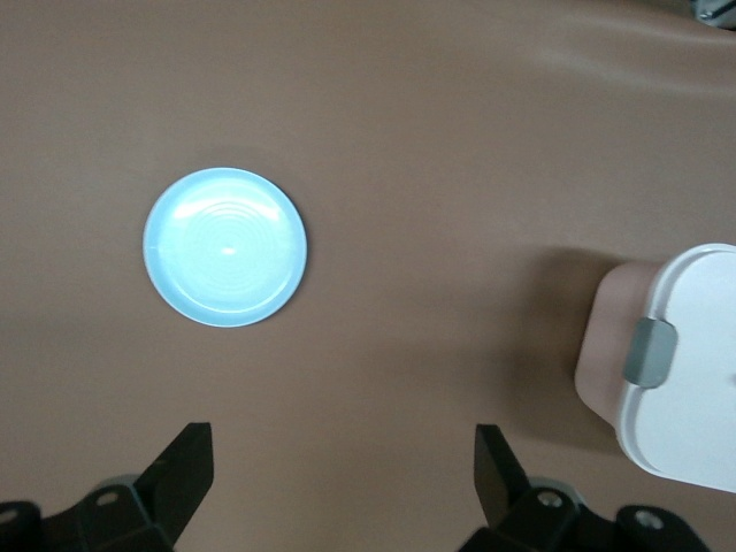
- how far is the lid located at <675, 430> off the gripper centerline, left or right (meters)? Number only. Use signs: + is right.
= 0.308
- find the forward offset of the light blue plate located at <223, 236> from the fingertips along the approach axis
Give it in meters. Number only.
= 0.373
- Suppose you drive the end effector forward by 0.4m. Would you still come up short of the lid located at <675, 430>? Write 1 for yes and 0 for no.
= 0
- wrist cam: the light blue plate above or below the jaws' center line, how far
Give it in meters. Number only. Use signs: + is up.
= 0.083
- The light blue plate, relative to the gripper: left side or right side?
= left
